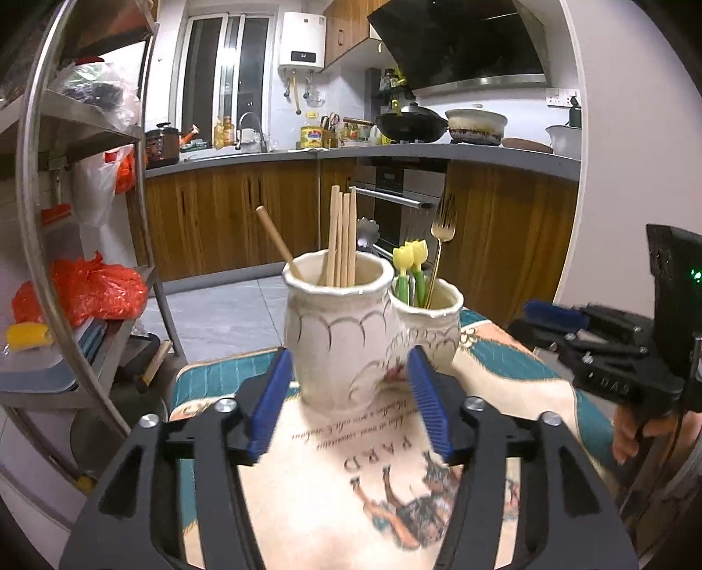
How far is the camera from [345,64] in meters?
1.47

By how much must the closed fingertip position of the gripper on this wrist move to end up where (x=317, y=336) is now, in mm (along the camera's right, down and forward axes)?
(-20, -1, 54)

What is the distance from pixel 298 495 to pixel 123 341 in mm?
469

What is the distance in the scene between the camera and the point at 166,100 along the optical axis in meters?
1.21

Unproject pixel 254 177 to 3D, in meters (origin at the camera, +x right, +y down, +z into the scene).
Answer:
(-0.535, -0.635, 1.405)

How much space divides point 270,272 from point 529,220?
59.43 inches

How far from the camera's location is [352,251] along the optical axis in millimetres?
233

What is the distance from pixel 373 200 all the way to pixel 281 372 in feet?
3.44

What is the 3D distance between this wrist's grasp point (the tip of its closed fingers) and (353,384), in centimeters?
8.0

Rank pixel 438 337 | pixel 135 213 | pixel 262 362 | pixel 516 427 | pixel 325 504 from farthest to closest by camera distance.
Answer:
1. pixel 135 213
2. pixel 262 362
3. pixel 438 337
4. pixel 325 504
5. pixel 516 427

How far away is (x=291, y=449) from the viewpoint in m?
0.19

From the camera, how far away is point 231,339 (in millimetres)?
1133

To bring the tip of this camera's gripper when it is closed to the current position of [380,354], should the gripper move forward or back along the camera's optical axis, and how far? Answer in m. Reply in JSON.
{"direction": "forward", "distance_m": 0.069}

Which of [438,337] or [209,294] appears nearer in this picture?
[438,337]

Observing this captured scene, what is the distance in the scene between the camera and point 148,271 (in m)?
0.64

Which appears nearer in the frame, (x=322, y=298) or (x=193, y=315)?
(x=322, y=298)

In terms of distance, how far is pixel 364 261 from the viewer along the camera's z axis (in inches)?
9.11

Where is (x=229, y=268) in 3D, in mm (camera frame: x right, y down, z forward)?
(-732, -122, 1561)

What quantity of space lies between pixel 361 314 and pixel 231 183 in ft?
4.87

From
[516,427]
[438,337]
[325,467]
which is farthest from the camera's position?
[438,337]

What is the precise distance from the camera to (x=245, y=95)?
1648mm

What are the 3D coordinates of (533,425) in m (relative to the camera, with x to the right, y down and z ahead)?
(0.058, 0.043, 0.061)

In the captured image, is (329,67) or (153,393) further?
(329,67)

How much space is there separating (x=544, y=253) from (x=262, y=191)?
1.45 meters

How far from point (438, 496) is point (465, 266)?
0.64 metres

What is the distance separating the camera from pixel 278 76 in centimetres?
157.8

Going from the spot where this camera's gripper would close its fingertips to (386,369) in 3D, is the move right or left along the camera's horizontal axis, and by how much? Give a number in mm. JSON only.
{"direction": "right", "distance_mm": 33}
